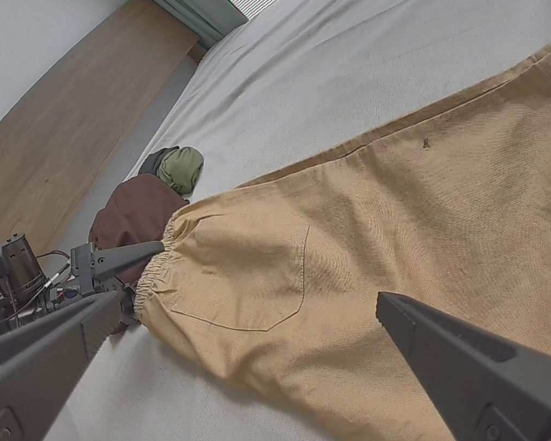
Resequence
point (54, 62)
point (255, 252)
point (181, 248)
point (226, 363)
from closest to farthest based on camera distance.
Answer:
1. point (226, 363)
2. point (255, 252)
3. point (181, 248)
4. point (54, 62)

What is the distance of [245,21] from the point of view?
108.2cm

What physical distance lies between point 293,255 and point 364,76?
0.245 metres

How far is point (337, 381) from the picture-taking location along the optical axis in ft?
0.555

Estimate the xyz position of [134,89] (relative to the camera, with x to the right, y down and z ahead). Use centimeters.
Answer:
(-57.0, -50.8, 95.4)

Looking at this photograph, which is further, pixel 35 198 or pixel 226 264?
pixel 35 198

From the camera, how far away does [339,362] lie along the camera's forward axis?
0.175 metres

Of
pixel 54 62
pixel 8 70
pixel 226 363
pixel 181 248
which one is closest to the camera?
pixel 226 363

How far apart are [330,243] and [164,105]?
109.1 centimetres

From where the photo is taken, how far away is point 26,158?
0.687 meters

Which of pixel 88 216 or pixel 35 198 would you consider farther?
pixel 88 216

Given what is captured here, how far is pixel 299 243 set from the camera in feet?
0.800

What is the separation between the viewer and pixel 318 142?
0.326m

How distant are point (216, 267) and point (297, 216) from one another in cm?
10.9

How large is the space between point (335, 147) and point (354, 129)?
0.111 feet

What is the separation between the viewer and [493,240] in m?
0.161

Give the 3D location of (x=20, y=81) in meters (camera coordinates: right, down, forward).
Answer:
(-0.934, -0.455, 0.686)

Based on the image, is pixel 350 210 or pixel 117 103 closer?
pixel 350 210

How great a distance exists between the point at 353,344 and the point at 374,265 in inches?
2.30

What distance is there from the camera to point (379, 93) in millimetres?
290

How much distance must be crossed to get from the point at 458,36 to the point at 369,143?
0.169 meters

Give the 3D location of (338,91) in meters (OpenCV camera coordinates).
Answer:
(0.088, -0.168, 0.343)

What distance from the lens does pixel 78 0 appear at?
80.2 centimetres
